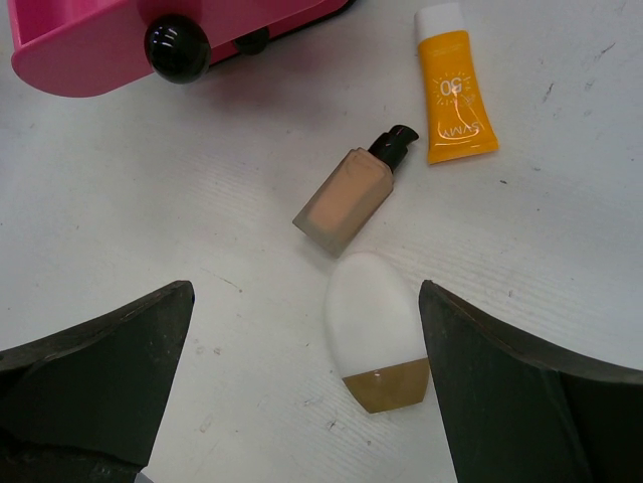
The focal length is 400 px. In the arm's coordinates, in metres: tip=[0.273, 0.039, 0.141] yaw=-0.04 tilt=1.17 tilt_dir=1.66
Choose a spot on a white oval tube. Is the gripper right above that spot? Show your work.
White oval tube: pixel (373, 328)
Spot straight below the gripper: (359, 316)
Error right in the picture ~ 0.008 m
Error up in the picture ~ -0.009 m
Picture right, in the arm's axes = (cos(yaw), sin(yaw)) = (cos(-0.04), sin(-0.04)) = (0.999, -0.040)
Picture up, in the arm's axes = (-sin(yaw), cos(yaw)) = (0.040, 0.999)
Move = error right * picture right + error up * picture up = 0.008 * (0.999, -0.040) + (-0.009) * (0.040, 0.999) = (0.008, -0.009) m
Goal = tip + move = (0.273, 0.039) + (0.008, -0.009) = (0.281, 0.030) m
Distance to move = sqrt(0.008**2 + (-0.009)**2) = 0.012 m
Lined up (within 0.02 m)? 0.012 < 0.02, so yes
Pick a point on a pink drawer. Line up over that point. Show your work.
Pink drawer: pixel (90, 51)
Spot straight below the gripper: (359, 316)
Error right in the picture ~ -0.112 m
Error up in the picture ~ 0.123 m
Picture right, in the arm's axes = (cos(yaw), sin(yaw)) = (cos(-0.04), sin(-0.04)) = (0.999, -0.040)
Picture up, in the arm's axes = (-sin(yaw), cos(yaw)) = (0.040, 0.999)
Move = error right * picture right + error up * picture up = -0.112 * (0.999, -0.040) + 0.123 * (0.040, 0.999) = (-0.107, 0.127) m
Goal = tip + move = (0.273, 0.039) + (-0.107, 0.127) = (0.166, 0.166) m
Distance to move = sqrt((-0.107)**2 + 0.127**2) = 0.166 m
Lined up before the move (within 0.02 m)? 0.166 >= 0.02, so no
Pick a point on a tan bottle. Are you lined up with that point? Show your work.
Tan bottle: pixel (344, 199)
Spot straight below the gripper: (359, 316)
Error right in the picture ~ -0.007 m
Error up in the picture ~ 0.074 m
Picture right, in the arm's axes = (cos(yaw), sin(yaw)) = (cos(-0.04), sin(-0.04)) = (0.999, -0.040)
Picture up, in the arm's axes = (-sin(yaw), cos(yaw)) = (0.040, 0.999)
Move = error right * picture right + error up * picture up = -0.007 * (0.999, -0.040) + 0.074 * (0.040, 0.999) = (-0.004, 0.074) m
Goal = tip + move = (0.273, 0.039) + (-0.004, 0.074) = (0.269, 0.113) m
Distance to move = sqrt((-0.004)**2 + 0.074**2) = 0.074 m
Lined up (within 0.02 m)? 0.074 >= 0.02, so no
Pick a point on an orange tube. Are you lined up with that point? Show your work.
Orange tube: pixel (459, 100)
Spot straight below the gripper: (359, 316)
Error right in the picture ~ 0.070 m
Error up in the picture ~ 0.141 m
Picture right, in the arm's axes = (cos(yaw), sin(yaw)) = (cos(-0.04), sin(-0.04)) = (0.999, -0.040)
Picture up, in the arm's axes = (-sin(yaw), cos(yaw)) = (0.040, 0.999)
Move = error right * picture right + error up * picture up = 0.070 * (0.999, -0.040) + 0.141 * (0.040, 0.999) = (0.076, 0.138) m
Goal = tip + move = (0.273, 0.039) + (0.076, 0.138) = (0.349, 0.177) m
Distance to move = sqrt(0.076**2 + 0.138**2) = 0.158 m
Lined up (within 0.02 m)? 0.158 >= 0.02, so no
